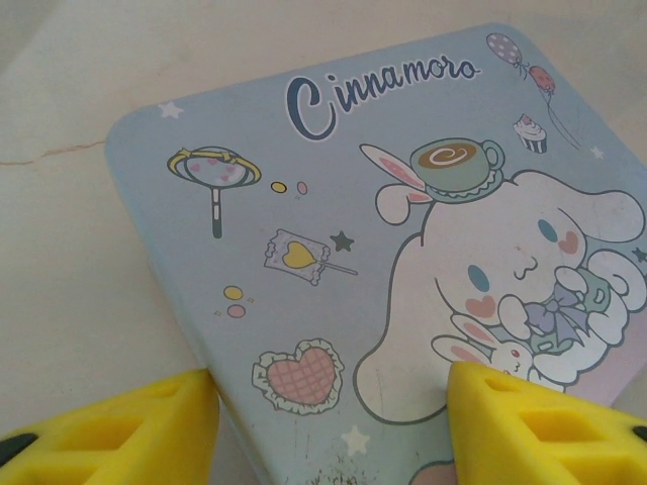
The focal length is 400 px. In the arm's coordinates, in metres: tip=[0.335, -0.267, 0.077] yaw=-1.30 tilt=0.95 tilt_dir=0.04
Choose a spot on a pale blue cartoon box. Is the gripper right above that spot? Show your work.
Pale blue cartoon box: at (367, 221)
Spot straight below the gripper: (330, 389)
Gap right in the picture ≈ 0.007 m
Gap up in the picture ≈ 0.042 m
Picture right, in the arm's axes = (cos(yaw), sin(yaw)) = (cos(-1.30), sin(-1.30)) = (0.267, -0.964)
Picture up, in the arm's axes = (-sin(yaw), cos(yaw)) = (0.964, 0.267)
Move = gap right × picture right + gap up × picture up = 0.007 × (0.267, -0.964) + 0.042 × (0.964, 0.267) = (0.042, 0.004) m
Goal = tip + move = (0.335, -0.267) + (0.042, 0.004) = (0.377, -0.263) m
Distance to move = √(0.042² + 0.004²) = 0.042 m
Lined up (within 0.02 m)? 0.042 ≥ 0.02, so no
